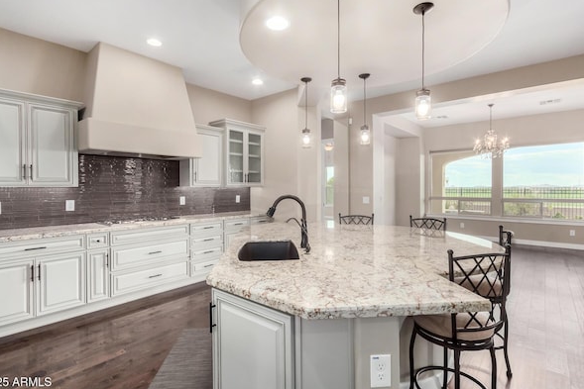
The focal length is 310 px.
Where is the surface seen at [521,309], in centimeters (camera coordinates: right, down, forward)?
(246, 123, 326)

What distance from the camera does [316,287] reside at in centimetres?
130

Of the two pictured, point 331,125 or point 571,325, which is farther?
point 331,125

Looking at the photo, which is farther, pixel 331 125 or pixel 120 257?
pixel 331 125

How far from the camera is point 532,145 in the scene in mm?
6565

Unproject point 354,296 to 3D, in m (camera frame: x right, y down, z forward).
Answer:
(0.24, 0.39, 1.18)

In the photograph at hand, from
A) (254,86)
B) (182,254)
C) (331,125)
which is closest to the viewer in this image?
(182,254)

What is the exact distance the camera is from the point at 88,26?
2901mm

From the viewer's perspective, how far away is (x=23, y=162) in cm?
292

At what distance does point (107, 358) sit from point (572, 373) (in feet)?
11.0

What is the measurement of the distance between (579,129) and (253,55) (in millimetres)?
7068

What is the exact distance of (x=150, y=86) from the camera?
11.9 ft

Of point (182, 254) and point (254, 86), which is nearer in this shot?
point (182, 254)

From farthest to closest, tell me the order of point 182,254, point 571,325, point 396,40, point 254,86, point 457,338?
point 254,86 → point 182,254 → point 571,325 → point 396,40 → point 457,338

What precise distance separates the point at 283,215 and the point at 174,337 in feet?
8.28

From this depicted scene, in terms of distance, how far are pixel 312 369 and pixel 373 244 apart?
1182mm

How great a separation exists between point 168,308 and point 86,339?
2.55ft

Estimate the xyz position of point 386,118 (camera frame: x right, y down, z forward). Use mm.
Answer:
(1795, -1454, 5778)

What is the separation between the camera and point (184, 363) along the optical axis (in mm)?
2291

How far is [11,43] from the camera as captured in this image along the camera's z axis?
3.00m

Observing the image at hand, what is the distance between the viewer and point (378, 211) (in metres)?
5.22

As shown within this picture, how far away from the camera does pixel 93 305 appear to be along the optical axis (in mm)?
3169

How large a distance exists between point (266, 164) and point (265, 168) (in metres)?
0.07
